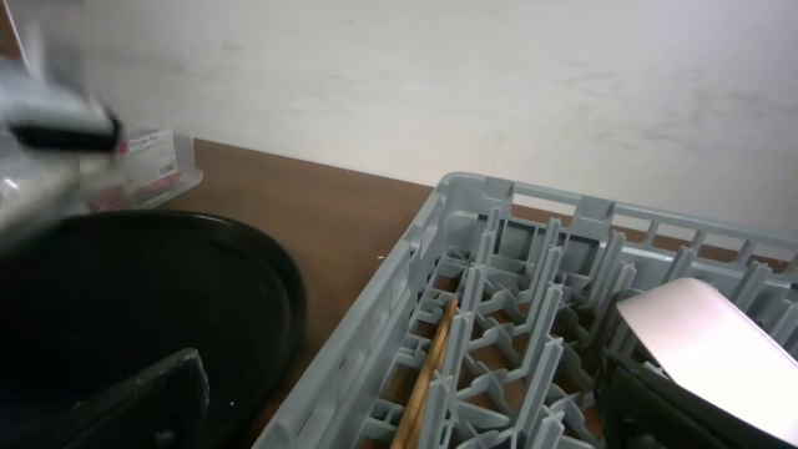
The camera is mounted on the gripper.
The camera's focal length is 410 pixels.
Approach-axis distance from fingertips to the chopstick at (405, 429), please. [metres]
0.101m
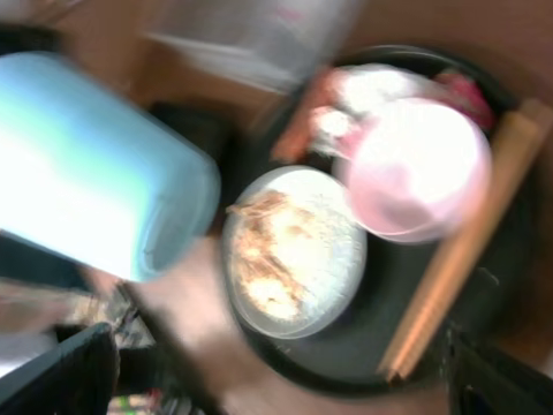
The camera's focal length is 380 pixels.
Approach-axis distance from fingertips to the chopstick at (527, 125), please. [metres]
0.213m
